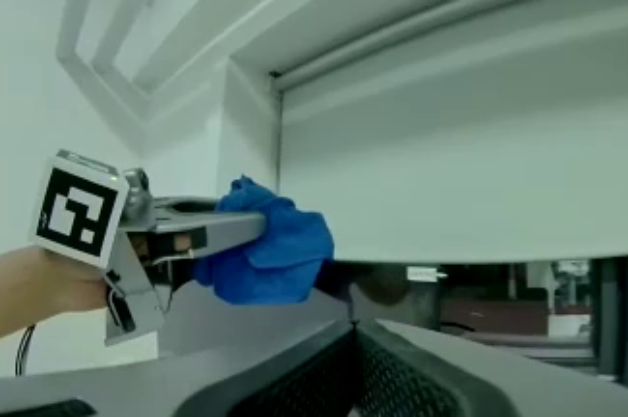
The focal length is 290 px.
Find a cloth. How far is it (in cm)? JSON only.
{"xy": [267, 242], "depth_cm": 27.6}
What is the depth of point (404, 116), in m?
0.706
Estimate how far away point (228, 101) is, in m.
0.865
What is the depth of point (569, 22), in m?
0.491
